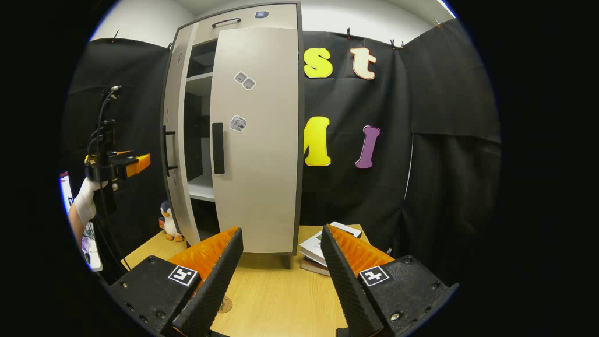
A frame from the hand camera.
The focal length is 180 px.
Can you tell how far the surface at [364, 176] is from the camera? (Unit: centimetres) approx. 105.7 centimetres
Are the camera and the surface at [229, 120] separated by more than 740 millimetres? no
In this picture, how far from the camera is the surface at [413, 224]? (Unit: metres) approx. 0.941 metres
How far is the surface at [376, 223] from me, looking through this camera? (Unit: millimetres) approx. 1101 millimetres
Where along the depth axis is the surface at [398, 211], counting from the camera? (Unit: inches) approx. 42.1 inches
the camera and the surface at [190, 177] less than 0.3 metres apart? no
